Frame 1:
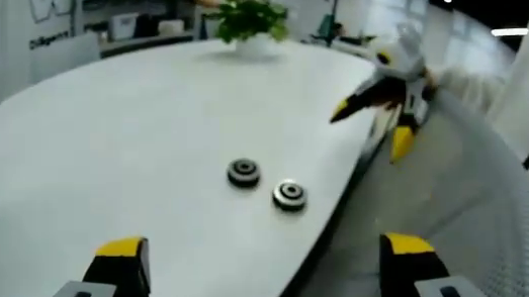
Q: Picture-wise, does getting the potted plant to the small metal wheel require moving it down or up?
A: down
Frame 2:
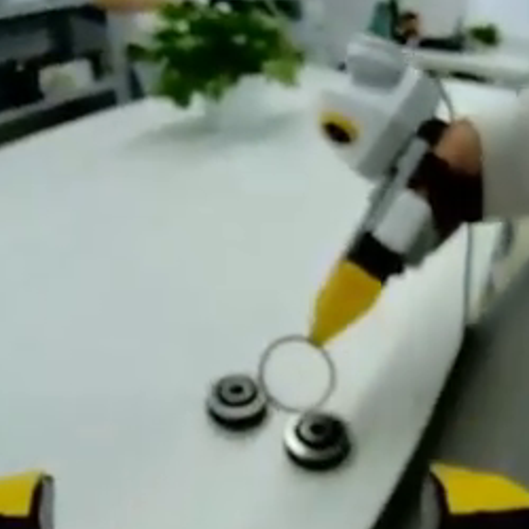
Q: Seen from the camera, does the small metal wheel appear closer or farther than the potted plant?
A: closer
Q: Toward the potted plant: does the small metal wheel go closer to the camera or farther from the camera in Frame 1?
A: farther
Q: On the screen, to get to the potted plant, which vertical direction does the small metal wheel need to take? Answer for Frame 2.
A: up
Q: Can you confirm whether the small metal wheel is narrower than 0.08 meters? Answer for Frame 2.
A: yes
